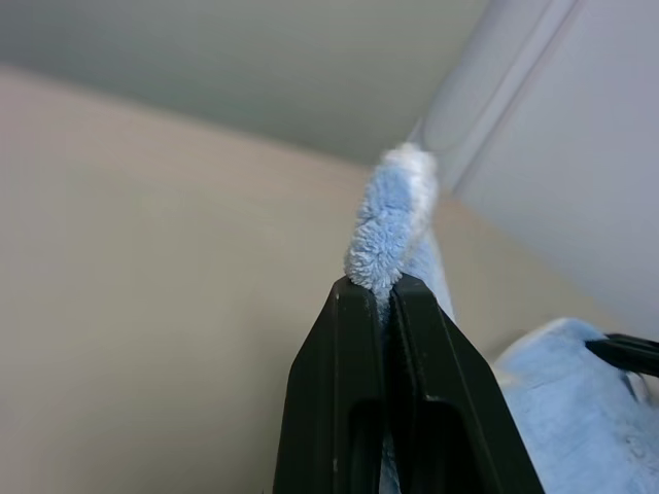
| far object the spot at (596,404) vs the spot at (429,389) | The spot at (596,404). |
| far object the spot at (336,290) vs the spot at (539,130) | The spot at (539,130). |
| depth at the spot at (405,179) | 3 inches. |
